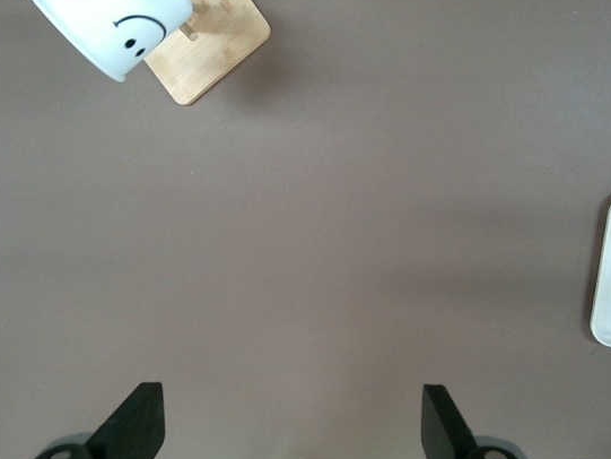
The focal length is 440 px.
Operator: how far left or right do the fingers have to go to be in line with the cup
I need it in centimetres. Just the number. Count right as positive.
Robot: -13.4
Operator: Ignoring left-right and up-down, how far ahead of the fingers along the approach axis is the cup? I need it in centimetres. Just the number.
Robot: 16.4
